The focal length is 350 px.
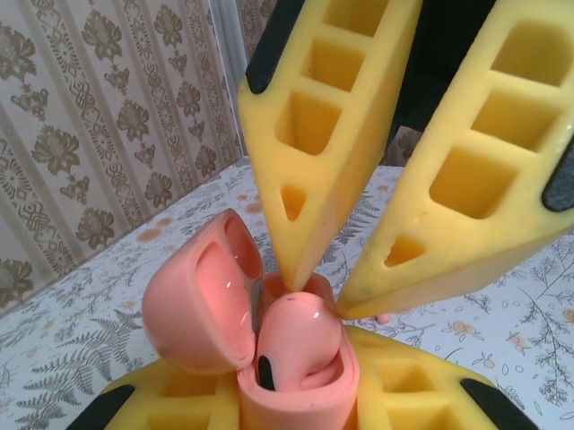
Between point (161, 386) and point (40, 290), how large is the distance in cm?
56.6

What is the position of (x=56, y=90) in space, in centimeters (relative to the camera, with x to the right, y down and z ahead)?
(-33.8, -18.2, 50.1)

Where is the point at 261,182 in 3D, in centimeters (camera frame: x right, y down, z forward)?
(-0.5, -0.6, 6.5)

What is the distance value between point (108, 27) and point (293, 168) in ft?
2.100

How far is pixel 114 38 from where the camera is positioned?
56.4cm

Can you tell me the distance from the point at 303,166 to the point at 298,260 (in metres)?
0.017

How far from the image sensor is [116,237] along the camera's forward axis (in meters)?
0.612

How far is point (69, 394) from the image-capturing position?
0.332m

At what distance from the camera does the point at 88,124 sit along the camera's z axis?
1.793ft

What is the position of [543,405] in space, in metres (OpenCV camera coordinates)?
(0.194, 0.145, 0.265)

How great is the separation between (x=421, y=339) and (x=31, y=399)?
0.378 m

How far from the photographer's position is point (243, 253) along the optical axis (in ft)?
0.294

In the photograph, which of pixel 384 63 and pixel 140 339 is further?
pixel 140 339

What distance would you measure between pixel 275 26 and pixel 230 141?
0.800 m

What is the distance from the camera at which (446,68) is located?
10.1 cm

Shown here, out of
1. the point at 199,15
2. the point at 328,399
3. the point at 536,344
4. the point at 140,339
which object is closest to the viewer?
the point at 328,399

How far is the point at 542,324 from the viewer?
12.81 inches

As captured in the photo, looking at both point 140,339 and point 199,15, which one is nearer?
point 140,339

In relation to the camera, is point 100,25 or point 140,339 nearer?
point 140,339

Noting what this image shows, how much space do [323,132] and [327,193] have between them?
0.59 inches

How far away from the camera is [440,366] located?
0.065 m

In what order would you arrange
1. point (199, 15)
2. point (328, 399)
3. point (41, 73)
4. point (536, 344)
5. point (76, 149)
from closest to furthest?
point (328, 399), point (536, 344), point (41, 73), point (76, 149), point (199, 15)

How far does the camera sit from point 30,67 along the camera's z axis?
1.543 ft
